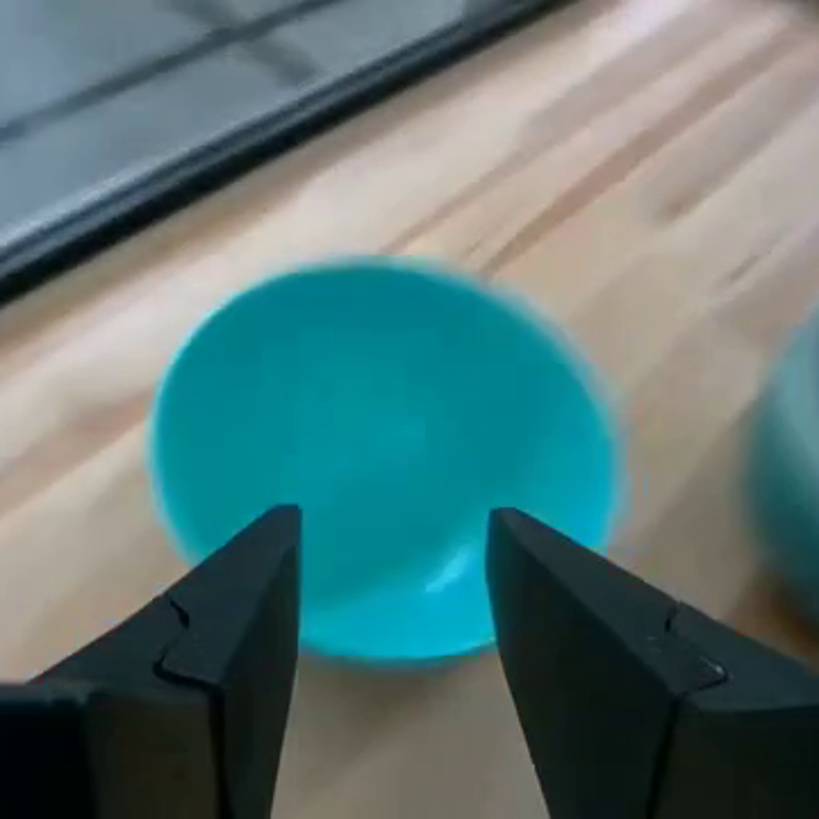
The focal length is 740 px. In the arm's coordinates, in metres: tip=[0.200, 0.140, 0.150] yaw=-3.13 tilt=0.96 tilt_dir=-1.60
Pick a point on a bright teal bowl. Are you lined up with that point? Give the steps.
Bright teal bowl: pixel (376, 399)
Where the gripper would land if lowered straight down: (342, 761)
Error right in the picture ~ 0.014 m
Error up in the picture ~ 0.131 m
Picture right, in the arm's axes = (cos(yaw), sin(yaw)) = (cos(-3.13), sin(-3.13)) = (-1.000, -0.012)
Picture up, in the arm's axes = (-sin(yaw), cos(yaw)) = (0.012, -1.000)
Move = error right * picture right + error up * picture up = 0.014 * (-1.000, -0.012) + 0.131 * (0.012, -1.000) = (-0.012, -0.131) m
Goal = tip + move = (0.200, 0.140) + (-0.012, -0.131) = (0.188, 0.009) m
Length of the move = sqrt((-0.012)**2 + (-0.131)**2) = 0.132 m
Lined up (within 0.02 m)? 0.132 >= 0.02, so no
